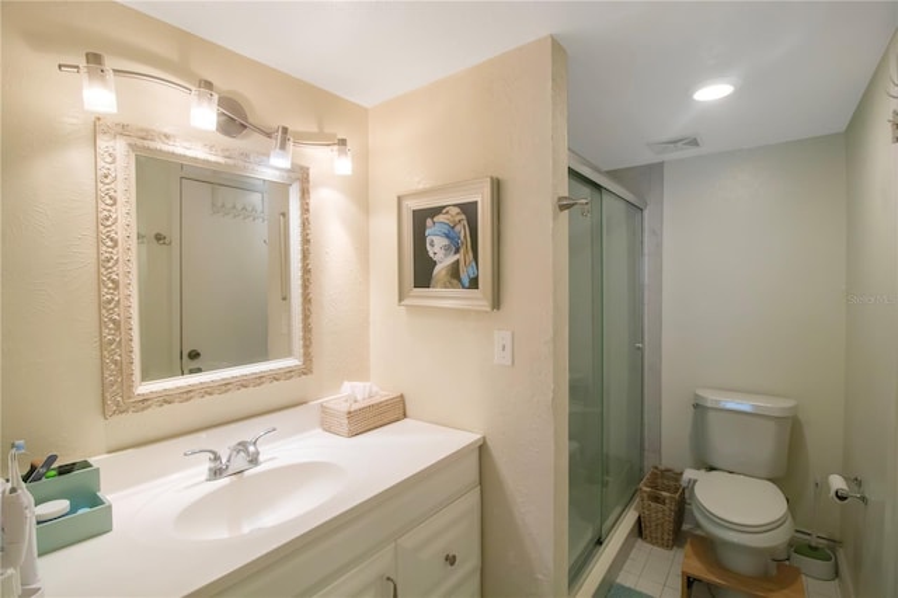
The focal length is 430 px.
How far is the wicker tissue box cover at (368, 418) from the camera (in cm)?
160.2
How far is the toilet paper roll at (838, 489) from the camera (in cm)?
153.7
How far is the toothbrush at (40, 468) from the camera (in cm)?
97.6
